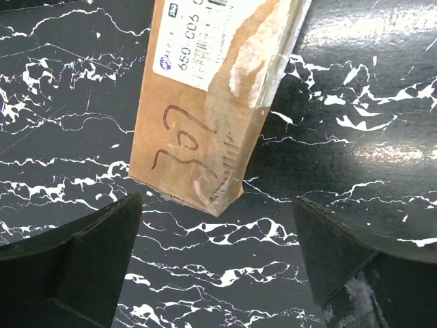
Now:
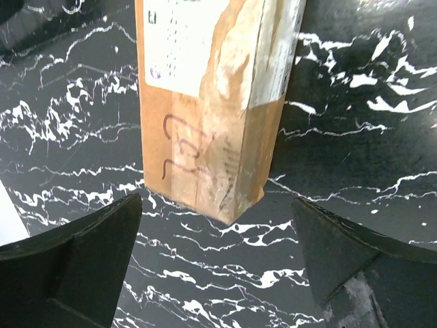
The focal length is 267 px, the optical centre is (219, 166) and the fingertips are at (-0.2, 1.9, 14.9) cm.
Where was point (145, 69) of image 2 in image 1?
[154, 58]
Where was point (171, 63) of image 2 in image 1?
[185, 57]
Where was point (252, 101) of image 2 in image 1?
[259, 102]
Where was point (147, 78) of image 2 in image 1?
[155, 67]
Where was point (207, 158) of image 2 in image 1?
[206, 151]
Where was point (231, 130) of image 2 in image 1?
[235, 126]
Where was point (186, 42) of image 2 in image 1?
[205, 39]
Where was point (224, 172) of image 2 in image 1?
[221, 165]
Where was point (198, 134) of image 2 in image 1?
[200, 127]
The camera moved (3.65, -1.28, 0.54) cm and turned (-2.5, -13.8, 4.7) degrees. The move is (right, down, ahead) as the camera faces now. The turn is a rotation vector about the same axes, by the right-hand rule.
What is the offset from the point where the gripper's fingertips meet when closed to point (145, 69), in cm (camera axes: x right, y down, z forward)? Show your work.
Same point in image 1: (154, 58)
Lens distortion: small
Corrected for the turn = (154, 58) rotated by (2.5, 13.8, -4.7) degrees = (210, 51)
Parallax in x = 210 − 145 = 65 px
Pixels from centre = 210 − 219 = -9 px
Depth = (focal length × move right − pixels from centre × move ahead) / parallax = (267 × 3.65 − (-9) × 0.54) / 65 = (974.55 − (-4.86)) / 65 = 979.41 / 65 = 15.1 cm
Right of the camera = (x − centre x) × depth / focal length = (145 − 219) × 15.1 / 267 = -4.2 cm
Down from the camera = (y − centre y) × depth / focal length = (69 − 166) × 15.1 / 267 = -5.5 cm
From the fingertips = (right, down, depth) − fingertips = (-4.2, -5.5, 15.1) − (-0.2, 1.9, 14.9) = (-4.0, -7.4, 0.2) cm
Would closing now pinch that exact spot? no
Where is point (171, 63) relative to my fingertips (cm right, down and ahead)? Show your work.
Same point in image 1: (185, 57)
Lens distortion: small
Corrected for the turn = (185, 57) rotated by (2.5, 13.8, -4.7) degrees = (240, 44)
Parallax in x = 240 − 171 = 69 px
Pixels from centre = 240 − 219 = 21 px
Depth = (focal length × move right − pixels from centre × move ahead) / parallax = (267 × 3.65 − 21 × 0.54) / 69 = (974.55 − 11.34) / 69 = 963.21 / 69 = 14.0 cm
Right of the camera = (x − centre x) × depth / focal length = (171 − 219) × 14.0 / 267 = -2.5 cm
Down from the camera = (y − centre y) × depth / focal length = (63 − 166) × 14.0 / 267 = -5.4 cm
From the fingertips = (right, down, depth) − fingertips = (-2.5, -5.4, 14.0) − (-0.2, 1.9, 14.9) = (-2.3, -7.3, -0.9) cm
Would closing now pinch that exact spot? no
